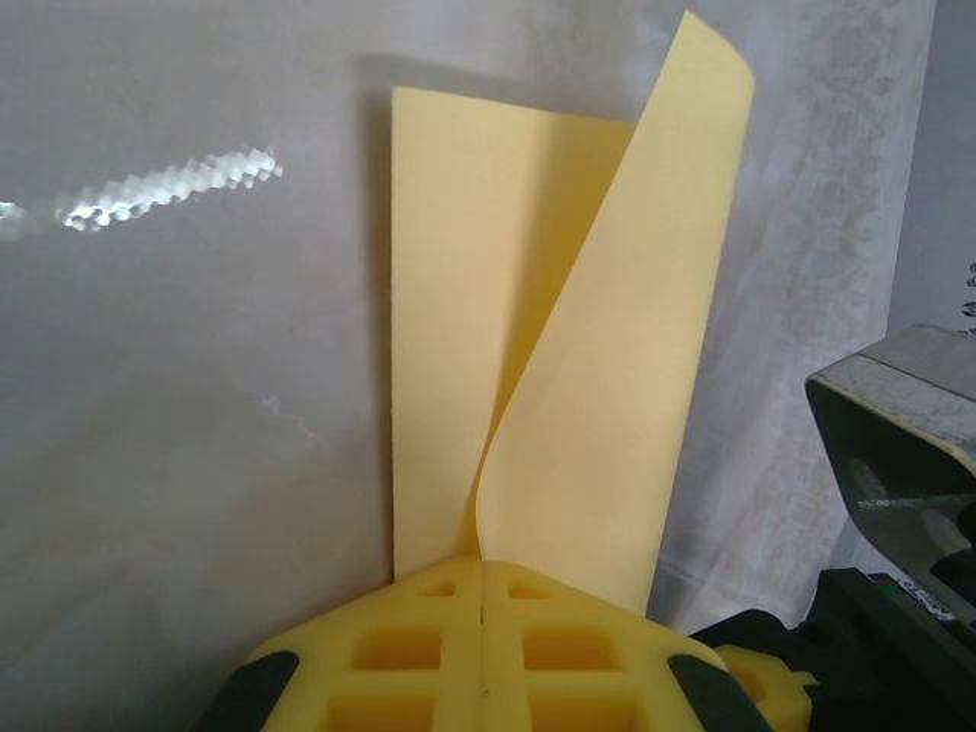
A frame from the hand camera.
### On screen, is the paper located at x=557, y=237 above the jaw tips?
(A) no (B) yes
B

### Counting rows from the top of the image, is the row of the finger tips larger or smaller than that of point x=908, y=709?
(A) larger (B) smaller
B

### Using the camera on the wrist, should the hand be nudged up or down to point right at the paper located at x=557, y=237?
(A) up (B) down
A

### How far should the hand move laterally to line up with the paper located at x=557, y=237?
right: 11 millimeters

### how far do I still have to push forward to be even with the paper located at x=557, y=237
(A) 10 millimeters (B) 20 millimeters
B

